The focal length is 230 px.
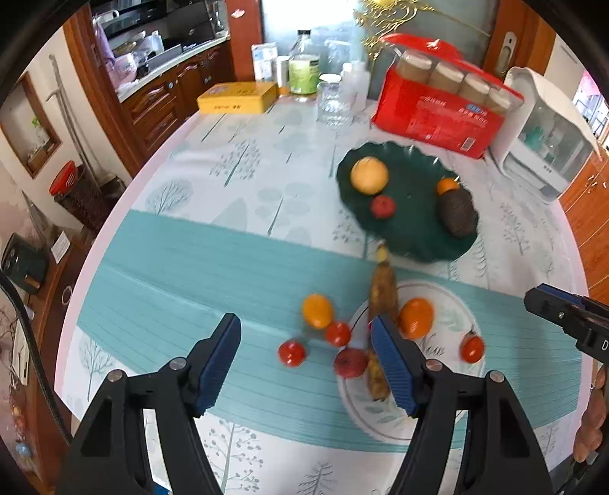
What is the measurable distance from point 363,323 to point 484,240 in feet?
0.875

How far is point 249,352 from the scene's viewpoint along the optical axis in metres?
0.240

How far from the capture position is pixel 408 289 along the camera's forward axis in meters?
0.275

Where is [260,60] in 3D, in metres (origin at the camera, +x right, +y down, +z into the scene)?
(-0.115, -0.526, 0.452)

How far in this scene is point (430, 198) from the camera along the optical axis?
0.336 meters

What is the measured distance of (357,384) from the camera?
22.4 centimetres

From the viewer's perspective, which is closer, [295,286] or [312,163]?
[295,286]

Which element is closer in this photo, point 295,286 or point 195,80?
point 295,286

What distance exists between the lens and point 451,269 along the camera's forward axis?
28.7cm

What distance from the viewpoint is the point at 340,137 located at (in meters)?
0.417

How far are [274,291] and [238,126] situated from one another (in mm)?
382

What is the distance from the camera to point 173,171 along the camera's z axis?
375mm

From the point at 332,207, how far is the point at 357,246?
71 mm

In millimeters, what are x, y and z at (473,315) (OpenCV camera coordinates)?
(236, 80, 255)

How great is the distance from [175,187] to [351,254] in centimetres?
31.7

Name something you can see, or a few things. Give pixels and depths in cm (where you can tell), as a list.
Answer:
- browned banana [383, 293]: 23.2 cm
- avocado [457, 213]: 27.2 cm
- white appliance [548, 133]
- yellow tin [236, 98]: 43.5 cm
- small red fruit [383, 206]: 29.7 cm
- glass [333, 103]

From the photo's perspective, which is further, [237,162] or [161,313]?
[237,162]

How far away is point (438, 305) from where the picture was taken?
0.264 metres
